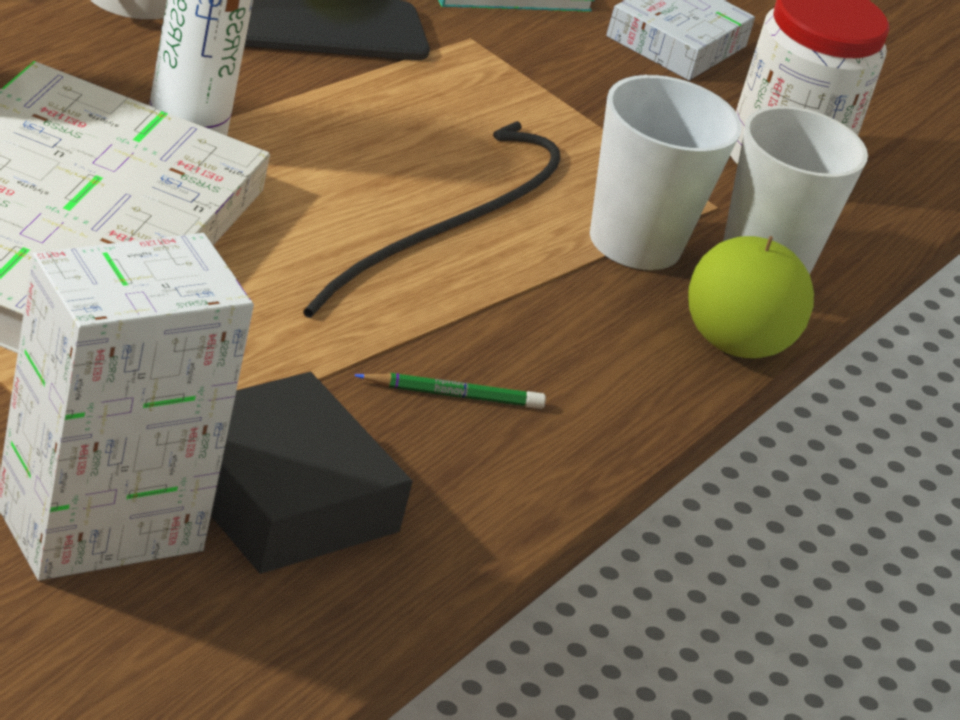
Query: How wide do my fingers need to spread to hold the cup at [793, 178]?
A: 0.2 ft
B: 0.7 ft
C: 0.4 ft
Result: A: 0.2 ft
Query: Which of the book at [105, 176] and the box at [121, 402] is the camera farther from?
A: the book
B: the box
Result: A: the book
